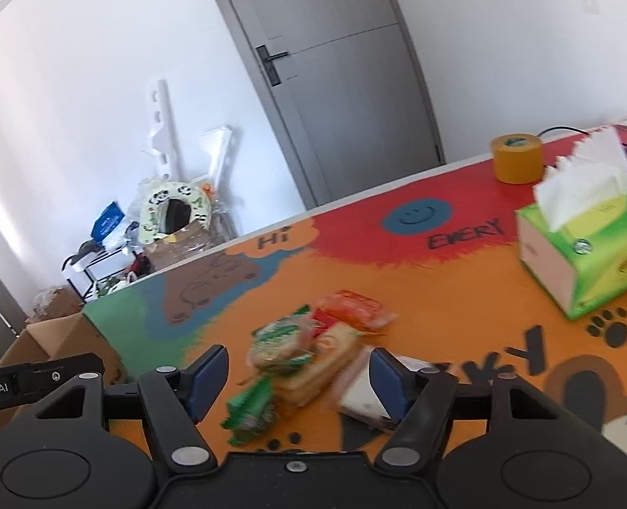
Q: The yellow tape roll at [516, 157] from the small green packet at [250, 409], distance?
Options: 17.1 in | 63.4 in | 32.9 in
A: 17.1 in
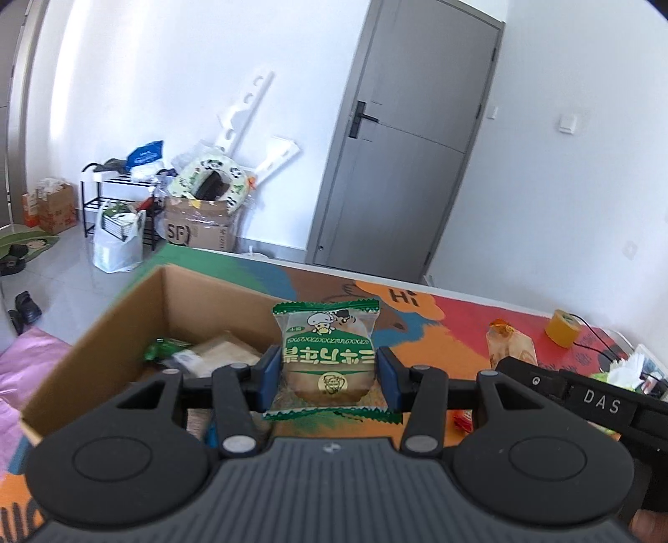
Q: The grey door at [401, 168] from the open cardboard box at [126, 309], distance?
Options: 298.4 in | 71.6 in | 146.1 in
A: 71.6 in
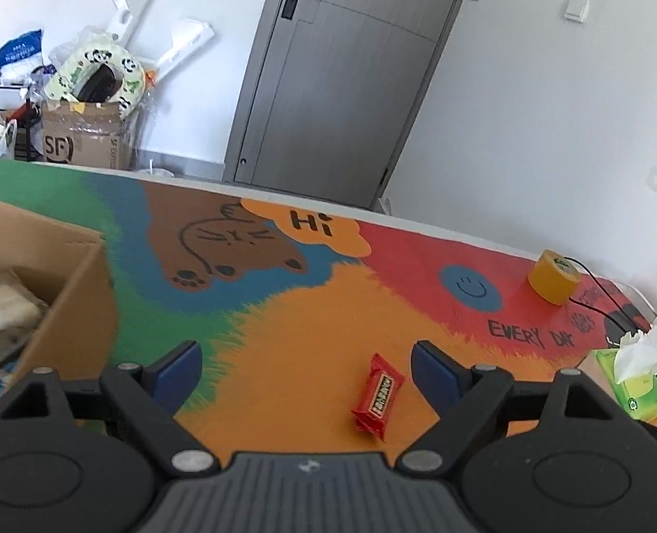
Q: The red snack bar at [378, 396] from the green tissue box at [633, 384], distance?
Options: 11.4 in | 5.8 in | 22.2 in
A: 11.4 in
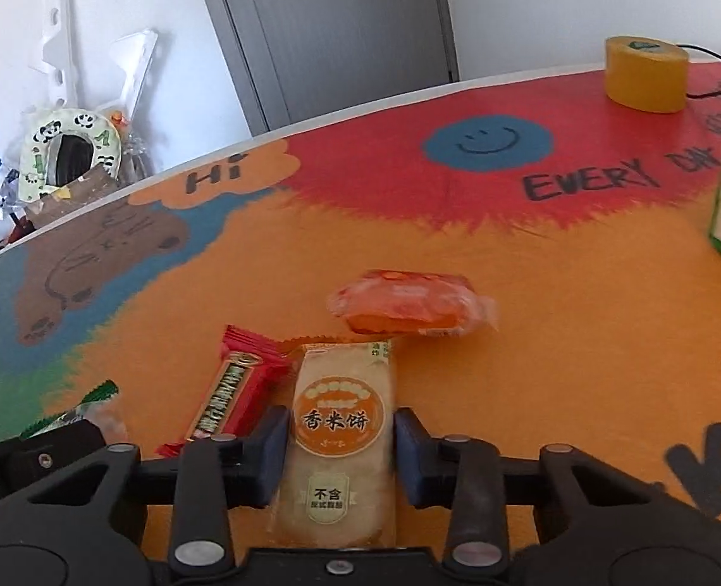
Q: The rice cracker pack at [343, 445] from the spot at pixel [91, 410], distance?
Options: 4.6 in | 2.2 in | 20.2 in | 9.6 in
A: 4.6 in
